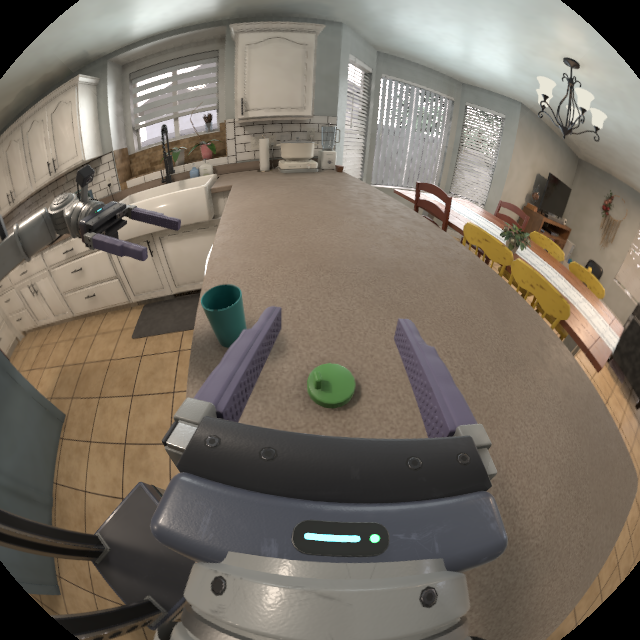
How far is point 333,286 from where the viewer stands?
20.69 inches

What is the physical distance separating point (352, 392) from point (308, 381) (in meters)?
0.064

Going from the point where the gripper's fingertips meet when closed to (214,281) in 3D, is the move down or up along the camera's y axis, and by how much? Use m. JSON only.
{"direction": "up", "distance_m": 0.093}

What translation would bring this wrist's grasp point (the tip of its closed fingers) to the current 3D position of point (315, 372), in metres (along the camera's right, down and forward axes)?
(-0.020, 0.068, 0.149)

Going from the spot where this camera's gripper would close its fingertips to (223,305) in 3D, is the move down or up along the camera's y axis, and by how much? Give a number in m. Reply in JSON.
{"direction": "up", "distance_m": 0.027}

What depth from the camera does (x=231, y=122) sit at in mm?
1426

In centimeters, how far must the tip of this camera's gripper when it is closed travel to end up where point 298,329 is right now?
26.5

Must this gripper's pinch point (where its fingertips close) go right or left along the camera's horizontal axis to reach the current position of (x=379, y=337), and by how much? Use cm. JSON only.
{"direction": "right", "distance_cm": 9.3}

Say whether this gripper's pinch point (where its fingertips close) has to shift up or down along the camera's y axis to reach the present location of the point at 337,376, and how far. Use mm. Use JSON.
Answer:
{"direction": "down", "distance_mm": 78}

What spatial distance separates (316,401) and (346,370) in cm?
6.5

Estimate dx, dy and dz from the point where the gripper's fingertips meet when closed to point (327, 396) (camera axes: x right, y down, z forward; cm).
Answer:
(-0.3, 10.1, 14.8)

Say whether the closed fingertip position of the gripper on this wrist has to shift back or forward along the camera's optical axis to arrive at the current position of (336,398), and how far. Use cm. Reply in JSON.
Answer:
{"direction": "forward", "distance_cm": 14.7}

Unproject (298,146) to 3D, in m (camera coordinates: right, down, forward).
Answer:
(-0.159, -1.287, 1.465)

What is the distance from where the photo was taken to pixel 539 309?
1324 millimetres

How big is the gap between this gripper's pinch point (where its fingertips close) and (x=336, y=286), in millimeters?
367

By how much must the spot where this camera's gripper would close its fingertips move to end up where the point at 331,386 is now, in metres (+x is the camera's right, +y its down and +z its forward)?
(0.002, 0.089, 0.156)

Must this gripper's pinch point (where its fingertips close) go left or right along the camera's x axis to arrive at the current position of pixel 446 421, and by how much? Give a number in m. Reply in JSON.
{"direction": "right", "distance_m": 0.034}

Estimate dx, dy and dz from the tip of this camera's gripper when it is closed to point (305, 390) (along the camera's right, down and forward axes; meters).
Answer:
(-0.035, 0.100, 0.172)

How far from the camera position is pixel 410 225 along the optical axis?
853 mm

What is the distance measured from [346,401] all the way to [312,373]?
0.209ft
